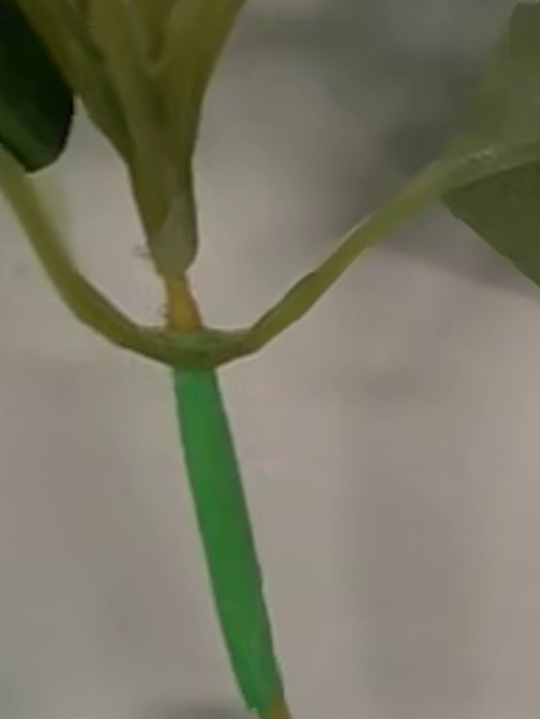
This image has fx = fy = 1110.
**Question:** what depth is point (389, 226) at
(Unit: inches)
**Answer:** 4.1in

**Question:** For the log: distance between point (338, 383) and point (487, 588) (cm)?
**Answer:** 2.6cm

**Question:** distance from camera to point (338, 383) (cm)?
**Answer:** 11.1cm

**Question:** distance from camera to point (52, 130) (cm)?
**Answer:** 8.4cm

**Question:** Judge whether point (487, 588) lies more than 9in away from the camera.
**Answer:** no

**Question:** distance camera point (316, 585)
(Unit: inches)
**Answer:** 4.6in

